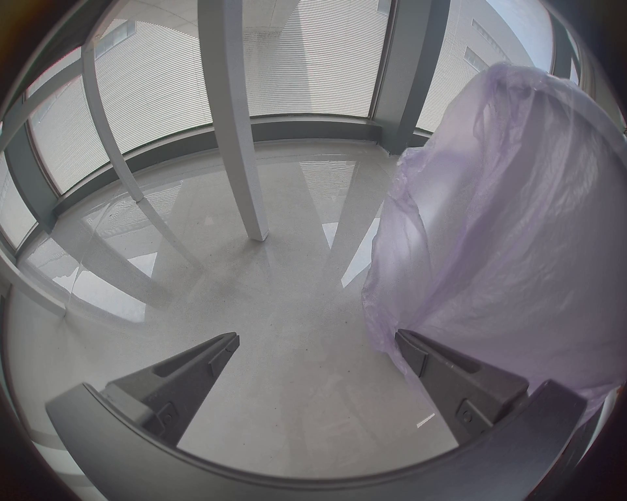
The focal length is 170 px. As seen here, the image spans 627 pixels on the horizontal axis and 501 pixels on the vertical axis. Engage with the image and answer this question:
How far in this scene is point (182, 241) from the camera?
0.24m

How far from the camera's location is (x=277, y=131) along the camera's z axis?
0.42m

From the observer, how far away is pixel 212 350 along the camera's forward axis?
66mm

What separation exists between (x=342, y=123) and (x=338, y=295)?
0.51 meters

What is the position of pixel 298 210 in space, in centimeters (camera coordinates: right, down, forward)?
(-2.5, -7.2, 29.1)

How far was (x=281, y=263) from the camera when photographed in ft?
0.76

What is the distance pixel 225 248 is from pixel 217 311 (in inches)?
3.72

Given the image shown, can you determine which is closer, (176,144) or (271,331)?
(271,331)

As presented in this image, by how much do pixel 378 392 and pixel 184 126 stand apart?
2.522ft

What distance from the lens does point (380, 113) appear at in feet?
1.44

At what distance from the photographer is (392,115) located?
1.310 ft

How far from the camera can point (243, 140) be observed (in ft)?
0.41

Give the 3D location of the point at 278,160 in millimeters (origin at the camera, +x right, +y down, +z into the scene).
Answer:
(-89, -231, 390)

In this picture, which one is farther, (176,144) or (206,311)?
(176,144)

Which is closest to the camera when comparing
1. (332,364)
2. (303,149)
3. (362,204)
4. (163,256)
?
(332,364)

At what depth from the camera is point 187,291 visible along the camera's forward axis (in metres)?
0.19

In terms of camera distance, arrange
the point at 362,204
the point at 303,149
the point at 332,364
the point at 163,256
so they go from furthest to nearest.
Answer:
the point at 303,149 > the point at 362,204 > the point at 163,256 > the point at 332,364

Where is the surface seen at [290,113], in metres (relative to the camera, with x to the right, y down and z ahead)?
(-0.075, -0.446, 0.446)

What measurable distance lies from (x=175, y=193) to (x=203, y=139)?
204 mm

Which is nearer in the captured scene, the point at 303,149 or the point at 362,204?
the point at 362,204

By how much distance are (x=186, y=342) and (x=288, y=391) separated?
0.433 feet

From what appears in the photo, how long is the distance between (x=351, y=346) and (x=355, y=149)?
1.720 feet

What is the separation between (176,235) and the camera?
0.24 m
